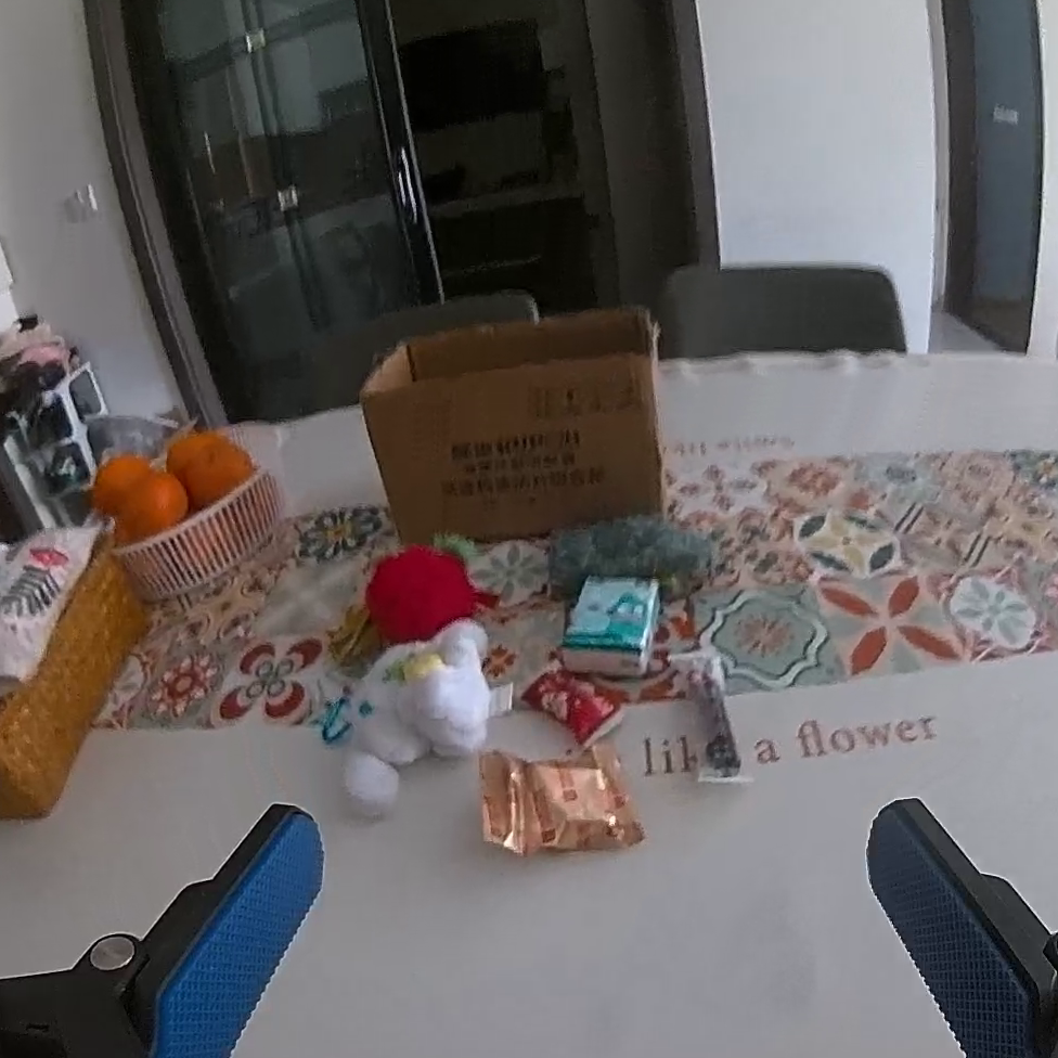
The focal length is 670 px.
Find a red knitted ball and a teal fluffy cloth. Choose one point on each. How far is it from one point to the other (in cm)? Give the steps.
Red knitted ball: pixel (422, 595), depth ~ 44.7 cm
Teal fluffy cloth: pixel (633, 551), depth ~ 49.2 cm
Difference in the image plane ~ 15.0 cm
Depth difference = 49.2 - 44.7 = 4.5 cm
Total distance = sqrt(difference in the image plane**2 + depth difference**2) = sqrt(15.0**2 + 4.5**2) = 15.7 cm
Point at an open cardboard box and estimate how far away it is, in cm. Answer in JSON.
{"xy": [518, 442], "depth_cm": 50.4}
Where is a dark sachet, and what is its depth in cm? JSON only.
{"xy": [714, 724], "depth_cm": 37.7}
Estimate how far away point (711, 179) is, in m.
1.343
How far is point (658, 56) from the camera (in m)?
1.286
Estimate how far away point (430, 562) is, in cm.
46.0
